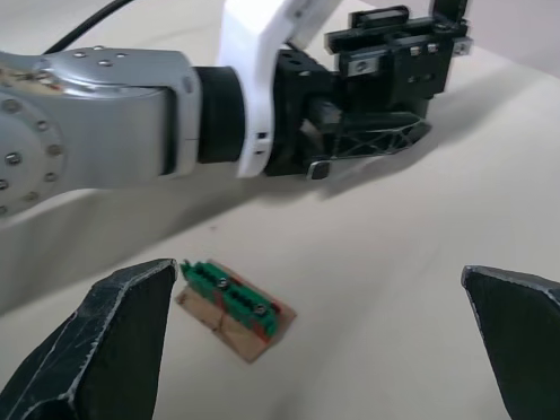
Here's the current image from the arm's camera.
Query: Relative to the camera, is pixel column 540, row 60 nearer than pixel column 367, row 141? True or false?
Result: False
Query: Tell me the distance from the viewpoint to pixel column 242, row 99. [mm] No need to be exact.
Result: 210 mm
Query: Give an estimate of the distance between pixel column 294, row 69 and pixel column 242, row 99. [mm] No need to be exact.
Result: 30 mm
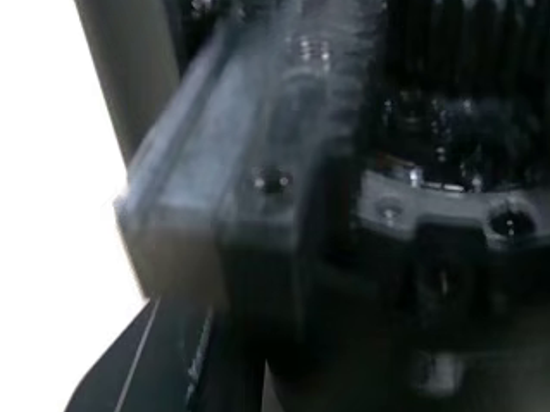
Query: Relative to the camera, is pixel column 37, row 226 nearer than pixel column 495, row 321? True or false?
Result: False
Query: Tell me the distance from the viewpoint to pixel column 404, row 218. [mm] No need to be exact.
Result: 55 mm
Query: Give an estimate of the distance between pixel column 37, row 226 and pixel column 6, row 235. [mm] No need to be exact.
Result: 5 mm
